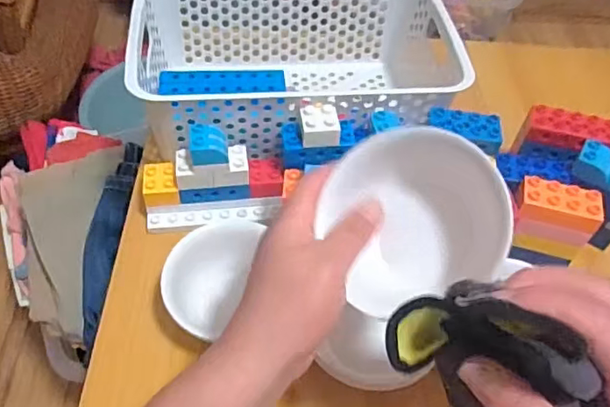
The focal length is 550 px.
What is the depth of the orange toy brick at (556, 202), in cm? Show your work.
Opposite edges: (520, 195), (604, 215)
Actual size: about 7.3 cm
Apparent size = sqrt((604 - 520)^2 + (215 - 195)^2) = 86 px
Distance = focal length * actual size / apparent size = 550 * 7.3 / 86 = 46.7 cm
